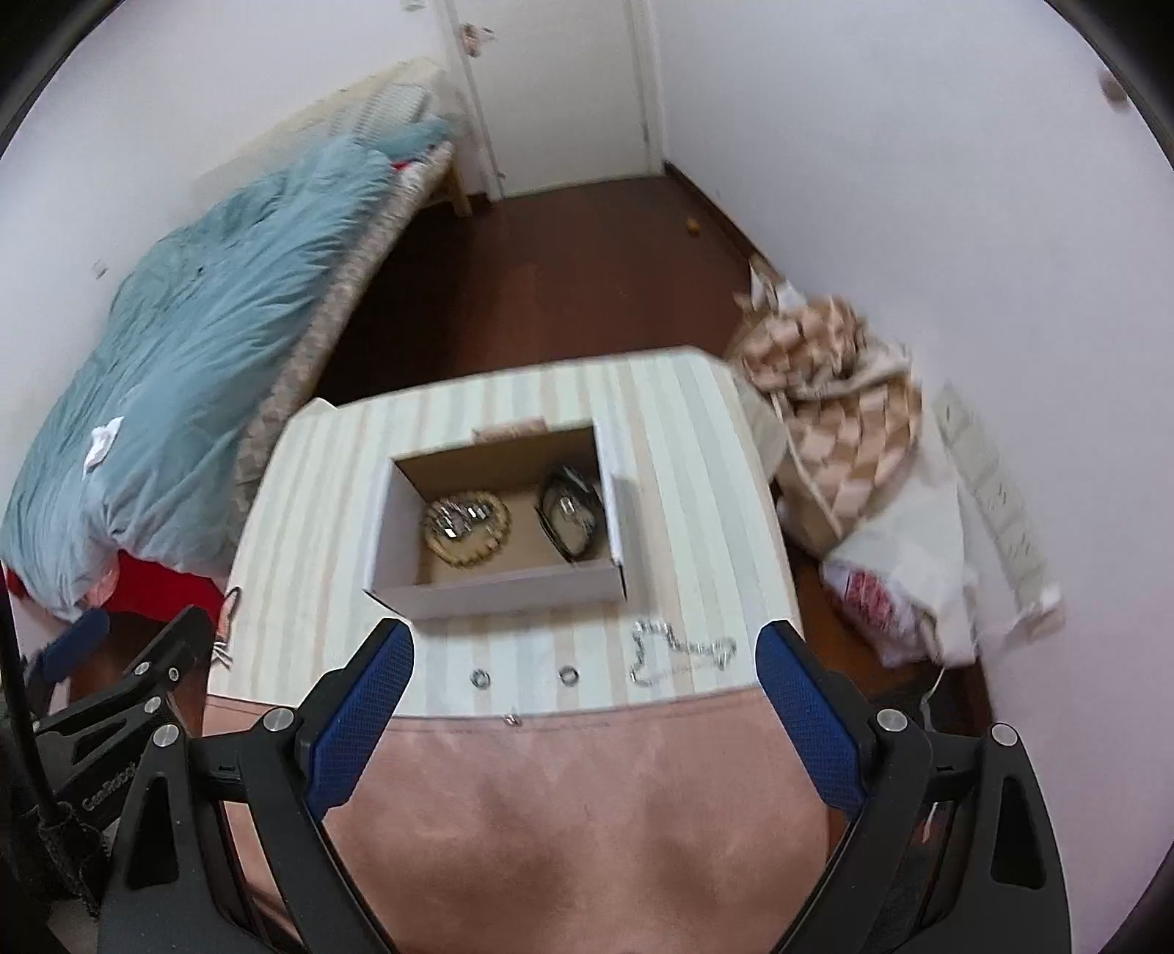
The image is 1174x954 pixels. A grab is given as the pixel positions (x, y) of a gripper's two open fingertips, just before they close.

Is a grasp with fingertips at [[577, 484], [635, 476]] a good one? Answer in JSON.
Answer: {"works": true}

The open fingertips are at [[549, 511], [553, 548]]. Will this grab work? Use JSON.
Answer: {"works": false, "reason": "too_narrow"}

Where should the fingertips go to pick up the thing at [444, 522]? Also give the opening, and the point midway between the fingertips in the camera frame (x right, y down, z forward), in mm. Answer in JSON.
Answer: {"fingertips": [[530, 529], [572, 529]], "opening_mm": 36, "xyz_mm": [-27, 25, 376]}

